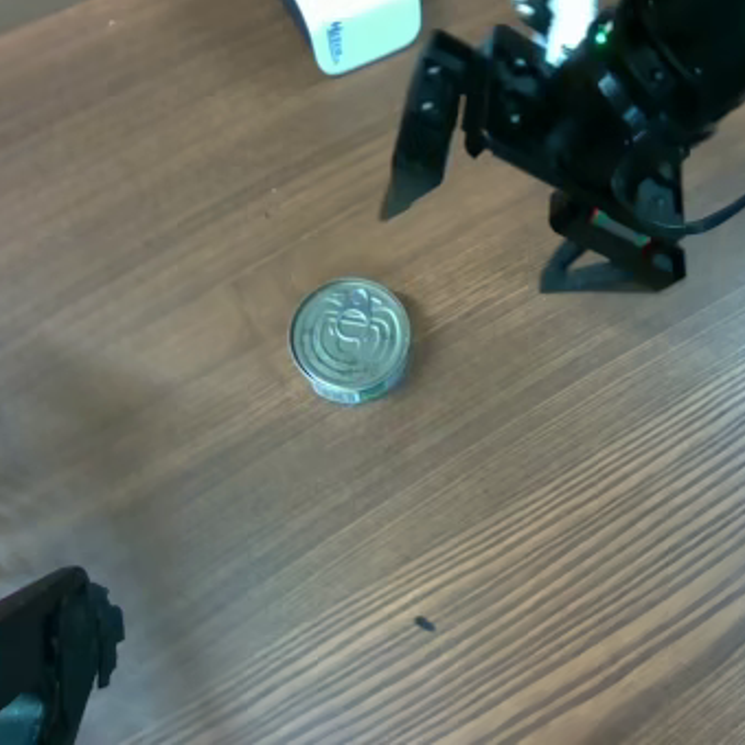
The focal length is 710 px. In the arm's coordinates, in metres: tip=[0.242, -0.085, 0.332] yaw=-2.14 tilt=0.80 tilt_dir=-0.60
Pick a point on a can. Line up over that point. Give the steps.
Can: at (349, 336)
Where the gripper would land: (434, 607)
Gap right in the picture ≈ -0.056 m
Gap up in the picture ≈ 0.159 m
Picture right, in the arm's axes = (cos(yaw), sin(yaw)) = (cos(-2.14), sin(-2.14)) = (-0.539, -0.842)
Picture up, in the arm's axes = (-sin(yaw), cos(yaw)) = (0.842, -0.539)
Move = gap right · picture right + gap up · picture up = -0.056 · (-0.539, -0.842) + 0.159 · (0.842, -0.539) = (0.164, -0.039) m
New position = tip + move = (0.242, -0.085) + (0.164, -0.039) = (0.406, -0.124) m
Length of the move = √(0.164² + (-0.039)²) = 0.169 m
Lined up to begin with (within 0.02 m)? 0.169 ≥ 0.02, so no
